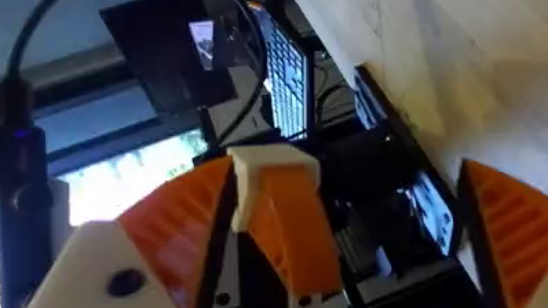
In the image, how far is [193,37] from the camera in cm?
224.4

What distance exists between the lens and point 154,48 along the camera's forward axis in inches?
89.07

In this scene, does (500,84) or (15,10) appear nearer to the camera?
(500,84)

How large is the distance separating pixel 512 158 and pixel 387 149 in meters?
0.169

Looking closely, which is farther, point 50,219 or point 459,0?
point 50,219

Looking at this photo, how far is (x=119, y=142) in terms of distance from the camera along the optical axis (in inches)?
161.40

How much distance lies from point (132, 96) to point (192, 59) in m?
2.056

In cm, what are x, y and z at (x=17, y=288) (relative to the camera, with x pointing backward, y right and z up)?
(-32.4, -15.2, -8.0)

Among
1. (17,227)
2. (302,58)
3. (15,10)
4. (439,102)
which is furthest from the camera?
(15,10)

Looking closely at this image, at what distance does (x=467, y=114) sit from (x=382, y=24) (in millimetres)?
130

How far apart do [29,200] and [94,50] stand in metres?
4.183

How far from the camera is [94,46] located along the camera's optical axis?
413.6 cm

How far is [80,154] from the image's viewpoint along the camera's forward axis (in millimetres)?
4078

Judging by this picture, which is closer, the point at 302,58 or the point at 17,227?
the point at 17,227

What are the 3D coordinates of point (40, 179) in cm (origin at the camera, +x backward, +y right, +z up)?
(-33.9, -14.5, -1.6)

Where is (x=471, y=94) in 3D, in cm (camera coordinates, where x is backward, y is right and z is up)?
(-30.0, 12.2, 3.7)

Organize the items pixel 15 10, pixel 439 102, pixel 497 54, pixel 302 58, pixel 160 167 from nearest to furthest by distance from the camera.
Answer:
pixel 497 54 < pixel 439 102 < pixel 302 58 < pixel 15 10 < pixel 160 167

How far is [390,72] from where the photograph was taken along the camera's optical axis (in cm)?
43.3

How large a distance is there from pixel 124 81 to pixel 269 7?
3.610m

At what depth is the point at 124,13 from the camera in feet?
7.049

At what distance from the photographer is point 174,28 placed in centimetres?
220.8

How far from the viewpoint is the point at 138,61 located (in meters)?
2.296

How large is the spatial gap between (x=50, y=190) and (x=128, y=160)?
3890 millimetres
